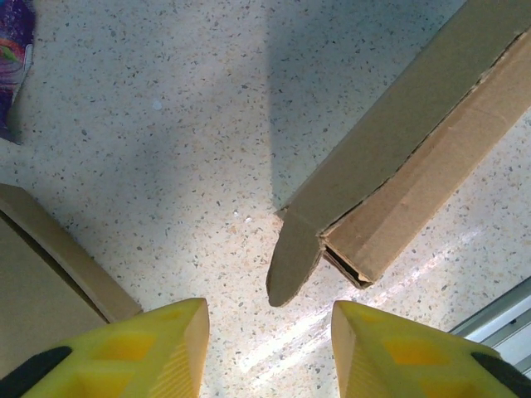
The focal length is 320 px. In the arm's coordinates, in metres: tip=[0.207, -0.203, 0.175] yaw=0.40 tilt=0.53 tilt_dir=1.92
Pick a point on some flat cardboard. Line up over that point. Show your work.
Flat cardboard: pixel (33, 283)
Going straight down, the gripper lands at: (264, 254)
Offset right in the image ≈ -0.157 m
Offset up in the image ≈ -0.017 m
Image right, in the arm's axes = (cos(yaw), sin(yaw)) = (cos(0.40), sin(0.40)) = (0.921, 0.389)
Image up, in the arm's axes = (-sin(yaw), cos(yaw)) = (-0.389, 0.921)
Move = offset right × image right + offset up × image up = -0.157 × (0.921, 0.389) + (-0.017) × (-0.389, 0.921) = (-0.138, -0.077) m
Target = tip + move = (0.207, -0.203) + (-0.138, -0.077) = (0.069, -0.280) m
Distance to move = √((-0.138)² + (-0.077)²) = 0.158 m
Lined up before moving (within 0.02 m)? 0.158 ≥ 0.02, so no
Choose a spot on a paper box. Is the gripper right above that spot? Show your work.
Paper box: pixel (415, 158)
Going straight down, the gripper lands at: (264, 254)
Offset right in the image ≈ 0.067 m
Offset up in the image ≈ 0.055 m
Image right, in the arm's axes = (cos(yaw), sin(yaw)) = (cos(0.40), sin(0.40)) = (0.921, 0.389)
Image up, in the arm's axes = (-sin(yaw), cos(yaw)) = (-0.389, 0.921)
Move = offset right × image right + offset up × image up = 0.067 × (0.921, 0.389) + 0.055 × (-0.389, 0.921) = (0.040, 0.077) m
Target = tip + move = (0.207, -0.203) + (0.040, 0.077) = (0.247, -0.126) m
Distance to move = √(0.040² + 0.077²) = 0.087 m
Lined up (within 0.02 m)? 0.087 ≥ 0.02, so no
